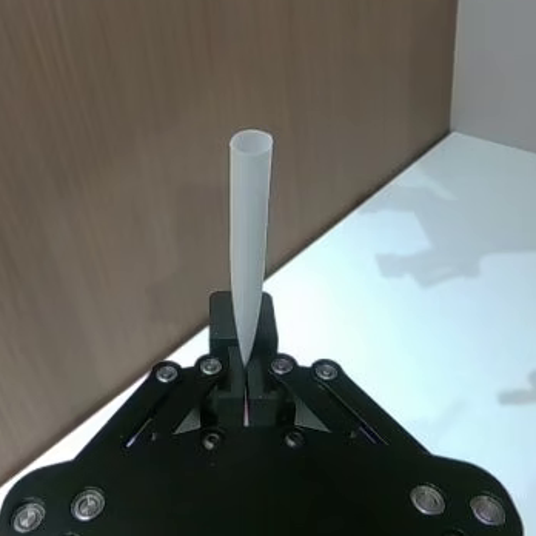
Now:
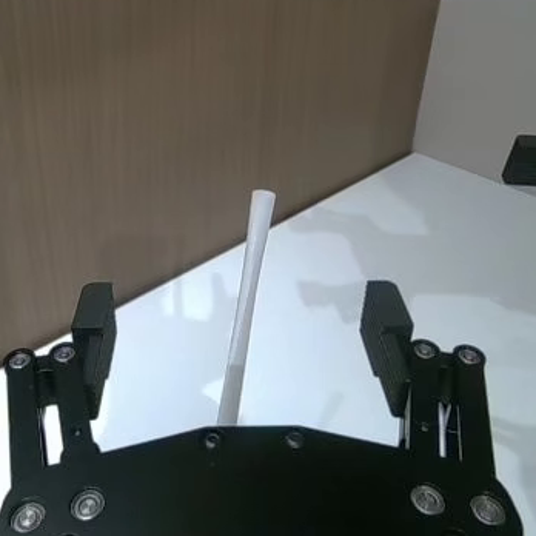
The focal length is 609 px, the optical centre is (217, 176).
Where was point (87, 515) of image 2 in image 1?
on the gripper
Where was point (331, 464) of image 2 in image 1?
on the gripper
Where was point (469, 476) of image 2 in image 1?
on the gripper
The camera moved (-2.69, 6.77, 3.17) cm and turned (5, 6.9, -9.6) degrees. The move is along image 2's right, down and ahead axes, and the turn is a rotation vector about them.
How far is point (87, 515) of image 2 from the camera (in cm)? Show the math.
In image 1: it moves with the camera, so can't triangulate
Depth by eye: about 11.8 cm
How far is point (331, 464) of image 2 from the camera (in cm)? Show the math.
In image 1: it moves with the camera, so can't triangulate
Depth by eye: about 12.8 cm
